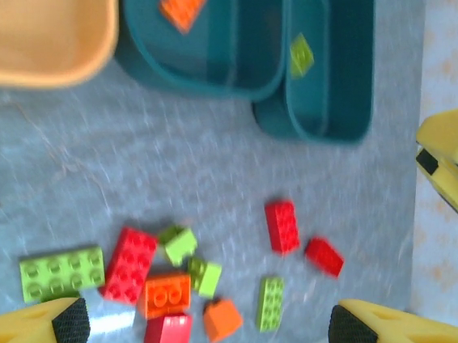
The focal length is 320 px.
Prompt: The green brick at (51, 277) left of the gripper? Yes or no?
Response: Yes.

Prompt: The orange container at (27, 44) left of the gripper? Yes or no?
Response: Yes.

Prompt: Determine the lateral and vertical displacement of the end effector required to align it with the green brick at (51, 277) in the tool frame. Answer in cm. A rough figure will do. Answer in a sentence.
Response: The sideways and vertical offset from the gripper's axis to the green brick at (51, 277) is 13 centimetres left and 10 centimetres down.

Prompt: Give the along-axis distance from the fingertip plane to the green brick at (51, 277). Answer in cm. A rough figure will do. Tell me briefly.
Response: 13 centimetres more.

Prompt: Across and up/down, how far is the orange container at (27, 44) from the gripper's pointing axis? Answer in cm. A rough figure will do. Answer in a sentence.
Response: The gripper should go 14 centimetres left and 7 centimetres up.

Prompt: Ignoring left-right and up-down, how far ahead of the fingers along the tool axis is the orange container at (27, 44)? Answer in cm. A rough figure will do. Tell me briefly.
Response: 20 centimetres more.

